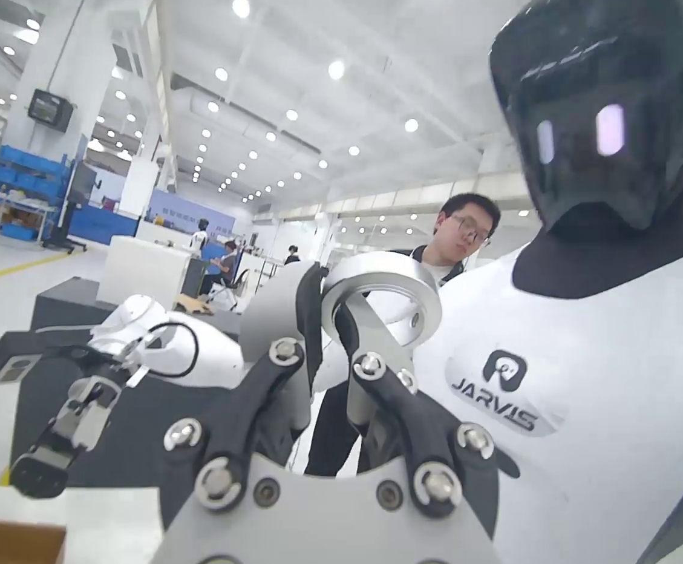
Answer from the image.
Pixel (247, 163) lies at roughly 7.74 meters from the camera.
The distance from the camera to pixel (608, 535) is 0.18 meters.
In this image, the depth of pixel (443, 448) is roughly 0.07 meters.
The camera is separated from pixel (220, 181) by 7.58 meters.
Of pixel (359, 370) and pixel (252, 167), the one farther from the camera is pixel (252, 167).
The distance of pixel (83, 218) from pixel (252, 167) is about 4.16 meters.
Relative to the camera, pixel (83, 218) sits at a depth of 5.08 meters.
